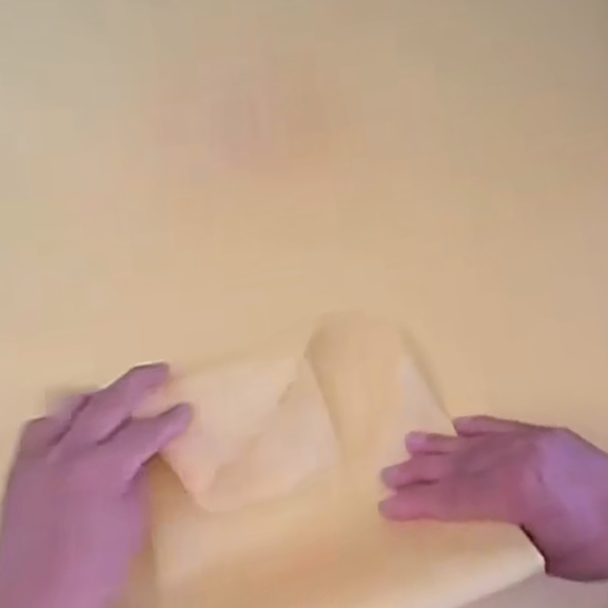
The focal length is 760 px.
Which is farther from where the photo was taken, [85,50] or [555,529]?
[85,50]

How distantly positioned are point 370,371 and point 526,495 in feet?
0.434

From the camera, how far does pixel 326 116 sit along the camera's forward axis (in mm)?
634

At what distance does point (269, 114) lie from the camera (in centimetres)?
63.1

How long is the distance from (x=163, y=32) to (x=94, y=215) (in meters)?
0.159

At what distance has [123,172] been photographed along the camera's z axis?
0.612 metres

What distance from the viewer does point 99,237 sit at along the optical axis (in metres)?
0.610

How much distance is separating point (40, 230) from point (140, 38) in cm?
17.0

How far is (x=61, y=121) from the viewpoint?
1.966 ft

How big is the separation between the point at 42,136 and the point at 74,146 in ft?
0.076

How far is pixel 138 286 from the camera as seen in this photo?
2.040 feet

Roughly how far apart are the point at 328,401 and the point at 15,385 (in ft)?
0.741

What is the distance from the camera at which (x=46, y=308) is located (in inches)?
23.35

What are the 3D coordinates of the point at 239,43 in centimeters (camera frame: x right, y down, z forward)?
(-5.5, -22.2, 63.2)

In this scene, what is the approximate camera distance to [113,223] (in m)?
0.613

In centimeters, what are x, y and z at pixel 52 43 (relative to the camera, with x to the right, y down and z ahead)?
(-19.5, -20.6, 60.0)

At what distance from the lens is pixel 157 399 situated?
483 mm

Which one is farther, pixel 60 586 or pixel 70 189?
pixel 70 189

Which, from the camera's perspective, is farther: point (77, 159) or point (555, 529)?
point (77, 159)

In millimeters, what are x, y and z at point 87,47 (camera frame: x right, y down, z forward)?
(-170, -205, 605)

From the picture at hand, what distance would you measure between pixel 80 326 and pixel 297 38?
29.2 centimetres
